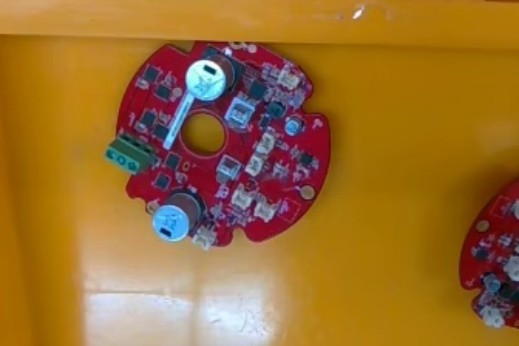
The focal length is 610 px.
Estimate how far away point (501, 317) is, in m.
0.284
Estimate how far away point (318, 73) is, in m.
0.256
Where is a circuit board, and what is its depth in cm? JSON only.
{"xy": [269, 162], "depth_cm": 25.5}
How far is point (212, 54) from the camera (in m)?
0.241
